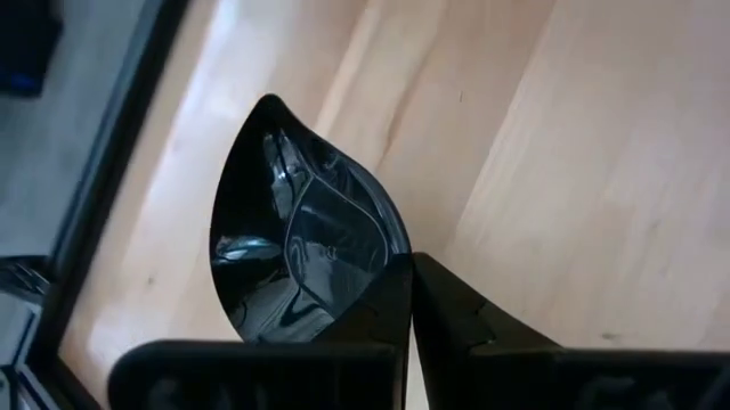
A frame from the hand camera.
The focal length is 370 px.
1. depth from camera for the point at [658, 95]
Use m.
I'd estimate 0.144 m.
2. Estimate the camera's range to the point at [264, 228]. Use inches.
Around 5.5 in.
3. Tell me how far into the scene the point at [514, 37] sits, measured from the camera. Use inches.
Roughly 6.6 in from the viewpoint.
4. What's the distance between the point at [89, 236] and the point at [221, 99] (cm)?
Close to 14.5 cm.
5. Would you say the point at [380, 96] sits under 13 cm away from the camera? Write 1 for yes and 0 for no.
0
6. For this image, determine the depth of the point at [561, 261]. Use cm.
Close to 15.0 cm.
